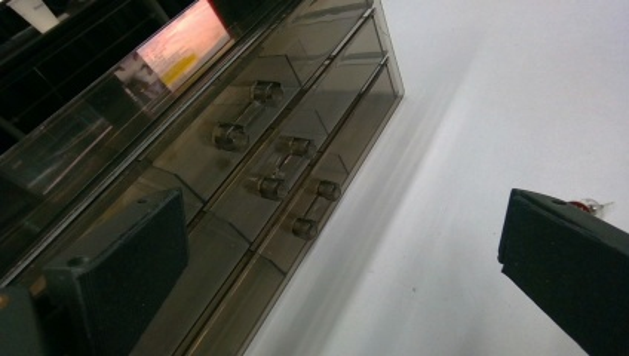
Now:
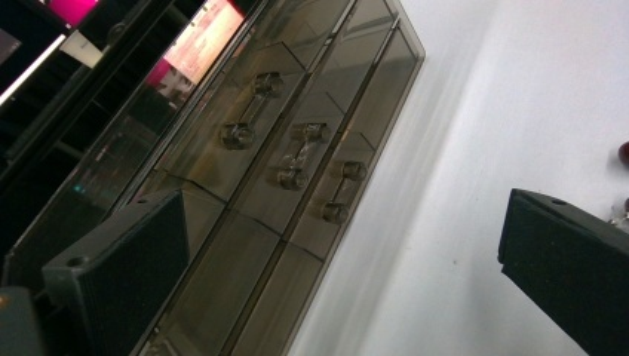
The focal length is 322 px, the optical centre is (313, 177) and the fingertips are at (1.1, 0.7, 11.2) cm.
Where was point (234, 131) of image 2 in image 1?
[229, 131]
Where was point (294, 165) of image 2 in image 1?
[276, 175]
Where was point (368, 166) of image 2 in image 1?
[341, 188]
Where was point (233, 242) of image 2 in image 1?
[204, 244]
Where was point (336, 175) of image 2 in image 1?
[309, 192]
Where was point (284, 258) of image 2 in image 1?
[249, 267]
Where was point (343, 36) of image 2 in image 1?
[340, 60]
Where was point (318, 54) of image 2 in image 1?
[315, 72]
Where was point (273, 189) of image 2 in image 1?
[252, 196]
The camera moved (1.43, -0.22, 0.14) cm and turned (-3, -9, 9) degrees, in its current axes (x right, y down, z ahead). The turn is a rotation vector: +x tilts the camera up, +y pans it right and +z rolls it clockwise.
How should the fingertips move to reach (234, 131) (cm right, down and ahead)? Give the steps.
Match in image 1: (229, 131)
Lens distortion: small
Corrected for the turn = (229, 131) rotated by (3, 9, -9) degrees = (273, 125)
Shift in x = 273 - 234 = 39 px
Pixels from centre = 273 - 313 = -40 px
Depth = (focal length × move right - pixels from centre × move ahead) / shift = (322 × 1.43 - (-40) × 0.14) / 39 = (460.46 - (-5.6)) / 39 = 466.06 / 39 = 12.0 cm
Right of the camera = (x - centre x) × depth / focal length = (234 - 313) × 12.0 / 322 = -2.9 cm
Down from the camera = (y - centre y) × depth / focal length = (131 - 177) × 12.0 / 322 = -1.7 cm
Offset = (right, down, depth) - fingertips = (-2.9, -1.7, 12.0) - (1.1, 0.7, 11.2) = (-4.0, -2.4, 0.8) cm
Between the fingers? no
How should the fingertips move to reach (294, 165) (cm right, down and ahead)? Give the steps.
Match in image 1: (276, 175)
Lens distortion: small
Corrected for the turn = (276, 175) rotated by (3, 9, -9) degrees = (325, 160)
Shift in x = 325 - 294 = 31 px
Pixels from centre = 325 - 313 = 12 px
Depth = (focal length × move right - pixels from centre × move ahead) / shift = (322 × 1.43 - 12 × 0.14) / 31 = (460.46 - 1.68) / 31 = 458.78 / 31 = 14.8 cm
Right of the camera = (x - centre x) × depth / focal length = (294 - 313) × 14.8 / 322 = -0.9 cm
Down from the camera = (y - centre y) × depth / focal length = (165 - 177) × 14.8 / 322 = -0.6 cm
Offset = (right, down, depth) - fingertips = (-0.9, -0.6, 14.8) - (1.1, 0.7, 11.2) = (-2.0, -1.3, 3.6) cm
Between the fingers? no
